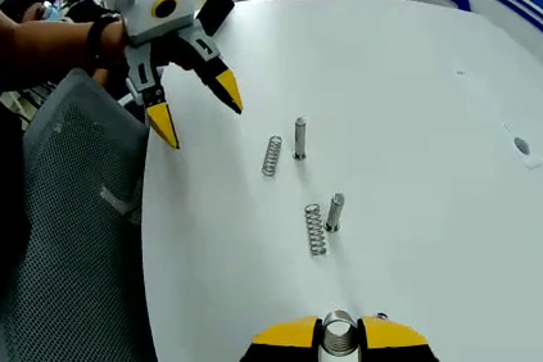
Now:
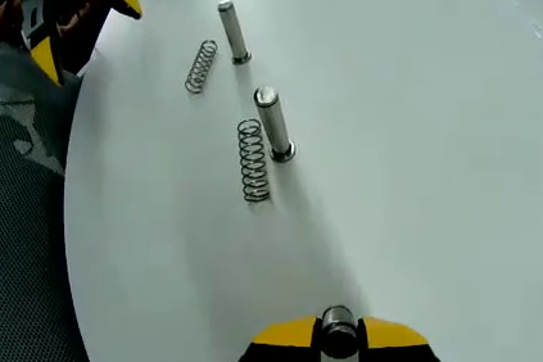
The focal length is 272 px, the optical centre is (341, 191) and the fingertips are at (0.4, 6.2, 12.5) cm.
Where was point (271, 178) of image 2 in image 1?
[326, 242]
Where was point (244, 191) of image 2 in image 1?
[310, 249]
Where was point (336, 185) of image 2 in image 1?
[365, 249]
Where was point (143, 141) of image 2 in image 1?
[226, 204]
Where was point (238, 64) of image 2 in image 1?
[297, 159]
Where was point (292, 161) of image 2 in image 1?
[337, 232]
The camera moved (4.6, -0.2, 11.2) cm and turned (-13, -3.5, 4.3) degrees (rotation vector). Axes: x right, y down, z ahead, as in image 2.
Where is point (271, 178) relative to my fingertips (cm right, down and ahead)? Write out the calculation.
Same point in image 1: (326, 242)
Lens distortion: small
With the camera's turn undone = (326, 242) rotated by (13, 3.5, -4.3) degrees = (344, 180)
Shift in x = 344 - 271 = 73 px
Pixels from centre = 344 - 341 = 3 px
Depth = (focal length × move right - pixels from centre × move ahead) / shift = (272 × 4.6 - 3 × 11.2) / 73 = (1251.2 - 33.6) / 73 = 1217.6 / 73 = 16.7 cm
Right of the camera = (x - centre x) × depth / focal length = (271 - 341) × 16.7 / 272 = -4.3 cm
Down from the camera = (y - centre y) × depth / focal length = (178 - 191) × 16.7 / 272 = -0.8 cm
Offset = (right, down, depth) - fingertips = (-4.3, -0.8, 16.7) - (0.4, 6.2, 12.5) = (-4.7, -7.0, 4.2) cm
Between the fingers? no
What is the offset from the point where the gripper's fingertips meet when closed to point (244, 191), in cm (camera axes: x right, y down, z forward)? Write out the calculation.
Same point in image 1: (310, 249)
Lens distortion: small
With the camera's turn undone = (310, 249) rotated by (13, 3.5, -4.3) degrees = (329, 188)
Shift in x = 329 - 244 = 85 px
Pixels from centre = 329 - 341 = -12 px
Depth = (focal length × move right - pixels from centre × move ahead) / shift = (272 × 4.6 - (-12) × 11.2) / 85 = (1251.2 - (-134.4)) / 85 = 1385.6 / 85 = 16.3 cm
Right of the camera ≈ -6.0 cm
Down from the camera ≈ 0.0 cm
Offset = (right, down, depth) - fingertips = (-6.0, 0.0, 16.3) - (0.4, 6.2, 12.5) = (-6.4, -6.2, 3.8) cm
Between the fingers? no
